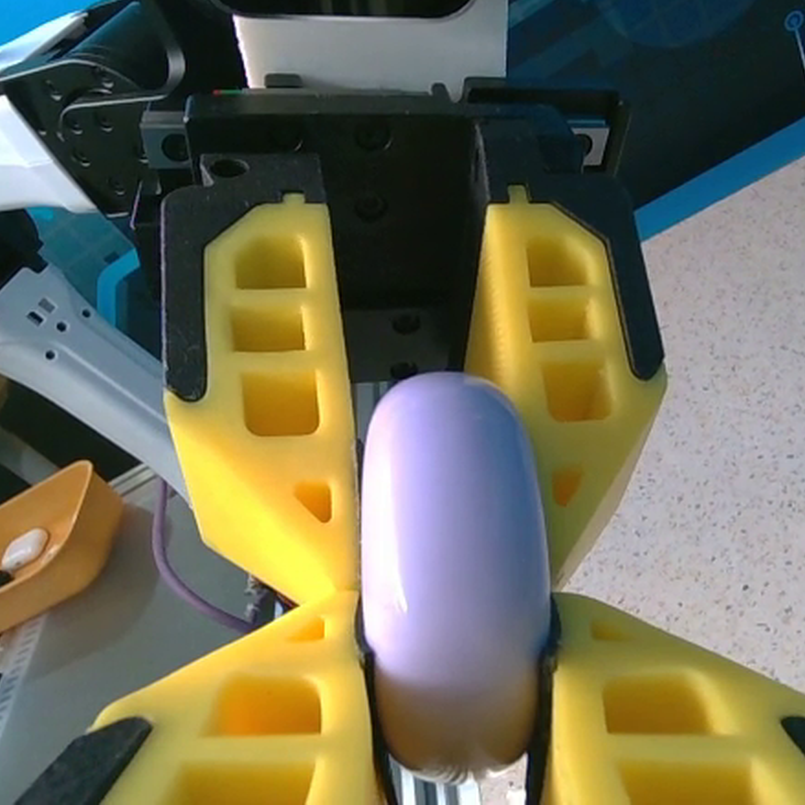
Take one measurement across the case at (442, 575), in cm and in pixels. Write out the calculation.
Physical size ≈ 1.9 cm
Edges: (362, 575), (549, 575)
Size in the image = 549 − 362 = 187 px
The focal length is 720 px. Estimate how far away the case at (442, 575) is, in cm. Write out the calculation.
Distance = focal length × physical size / size in the image = 720 × 1.9 / 187 = 7.3 cm
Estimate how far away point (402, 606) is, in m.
0.069
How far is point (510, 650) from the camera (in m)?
0.068
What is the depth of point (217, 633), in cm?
64.1
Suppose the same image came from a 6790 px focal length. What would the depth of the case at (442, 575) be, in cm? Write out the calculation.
Distance = focal length × physical size / size in the image = 6790 × 1.9 / 187 = 69.0 cm
